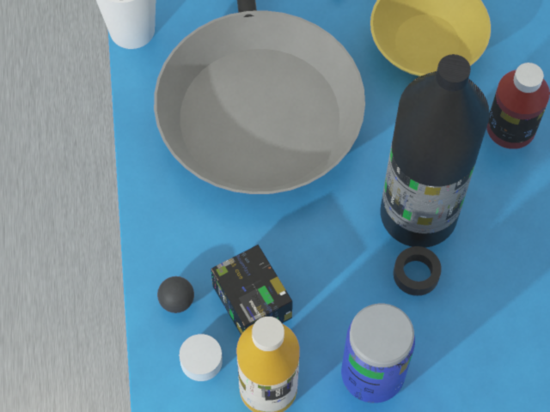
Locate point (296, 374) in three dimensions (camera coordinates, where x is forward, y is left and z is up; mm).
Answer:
(1295, -21, -168)

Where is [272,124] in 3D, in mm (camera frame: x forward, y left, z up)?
(1510, 2, 95)

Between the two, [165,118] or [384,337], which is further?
[165,118]

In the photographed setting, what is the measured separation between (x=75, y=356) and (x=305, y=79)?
33.77 inches

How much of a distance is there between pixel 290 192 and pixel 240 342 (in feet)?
0.861

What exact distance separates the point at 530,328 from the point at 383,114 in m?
0.304

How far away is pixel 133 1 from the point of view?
1.452 m

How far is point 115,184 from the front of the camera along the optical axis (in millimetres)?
2333

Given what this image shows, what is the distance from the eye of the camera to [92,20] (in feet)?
8.140

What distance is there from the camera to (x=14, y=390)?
2169mm

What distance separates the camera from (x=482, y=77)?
1.542 meters

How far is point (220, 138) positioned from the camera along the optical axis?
150.2 cm

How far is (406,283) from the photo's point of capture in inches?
55.48

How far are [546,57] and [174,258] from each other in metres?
0.507

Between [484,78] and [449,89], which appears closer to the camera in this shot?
[449,89]

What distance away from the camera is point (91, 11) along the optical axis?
8.167ft

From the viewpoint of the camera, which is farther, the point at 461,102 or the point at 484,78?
the point at 484,78
